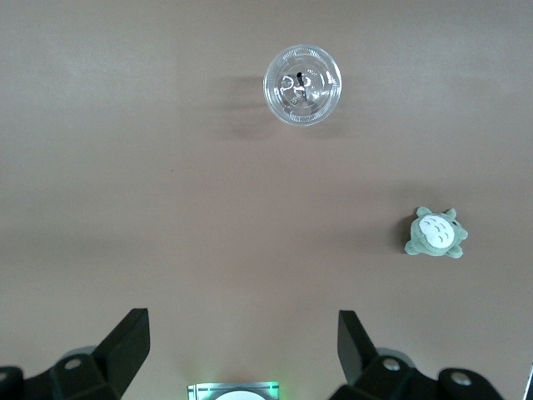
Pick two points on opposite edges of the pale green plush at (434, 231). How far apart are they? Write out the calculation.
Actual size ~ 10.9 cm
Opposite edges: (410, 230), (467, 234)
Size in the image = sqrt((467 - 410)**2 + (234 - 230)**2) = 57 px
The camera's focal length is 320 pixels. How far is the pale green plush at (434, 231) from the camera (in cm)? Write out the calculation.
Depth = focal length * actual size / size in the image = 320 * 10.9 / 57 = 61.2 cm
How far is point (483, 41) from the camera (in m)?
0.540
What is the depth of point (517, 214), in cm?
62.3
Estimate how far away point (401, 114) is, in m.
0.564
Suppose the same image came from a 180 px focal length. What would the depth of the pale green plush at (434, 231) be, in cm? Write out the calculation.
Depth = focal length * actual size / size in the image = 180 * 10.9 / 57 = 34.4 cm
